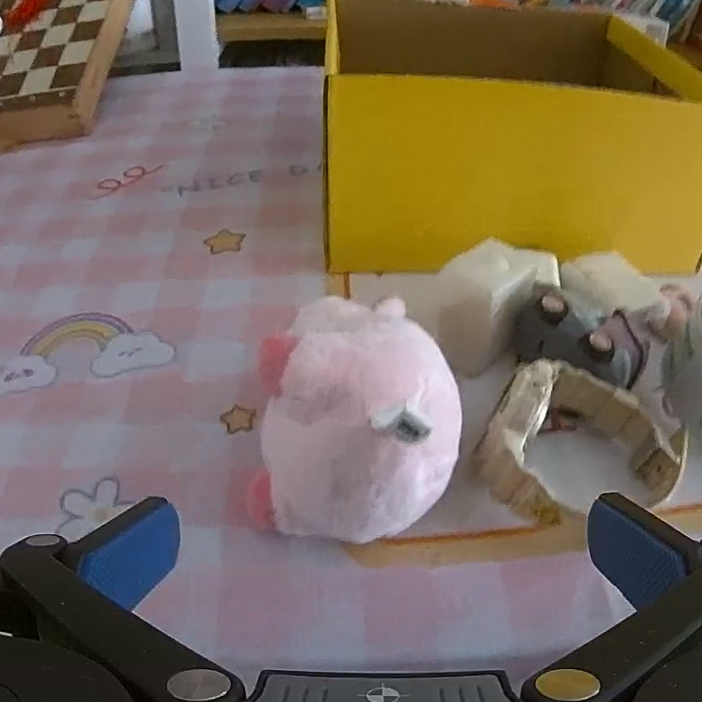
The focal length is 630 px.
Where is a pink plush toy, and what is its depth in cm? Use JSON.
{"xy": [363, 417], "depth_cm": 18.7}
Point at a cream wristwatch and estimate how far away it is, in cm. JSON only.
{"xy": [578, 442], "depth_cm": 27.3}
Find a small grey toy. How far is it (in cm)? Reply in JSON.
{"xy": [570, 337], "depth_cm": 26.9}
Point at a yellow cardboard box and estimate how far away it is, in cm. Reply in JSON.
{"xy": [519, 173], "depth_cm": 31.4}
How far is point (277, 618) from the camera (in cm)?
20.9
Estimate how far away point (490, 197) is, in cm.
32.4
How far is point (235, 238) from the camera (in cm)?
37.8
